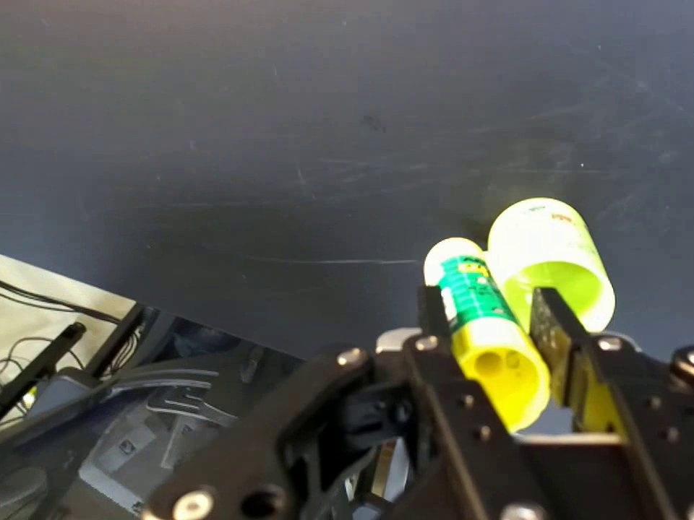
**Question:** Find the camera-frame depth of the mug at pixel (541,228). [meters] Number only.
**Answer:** 0.386

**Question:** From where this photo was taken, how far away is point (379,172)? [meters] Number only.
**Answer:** 0.447

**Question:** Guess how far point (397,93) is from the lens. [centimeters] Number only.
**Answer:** 41.1

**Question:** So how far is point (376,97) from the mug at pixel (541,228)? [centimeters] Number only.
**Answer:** 16.3

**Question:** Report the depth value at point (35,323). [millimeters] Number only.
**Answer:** 1783

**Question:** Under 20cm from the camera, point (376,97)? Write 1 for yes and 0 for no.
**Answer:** 0

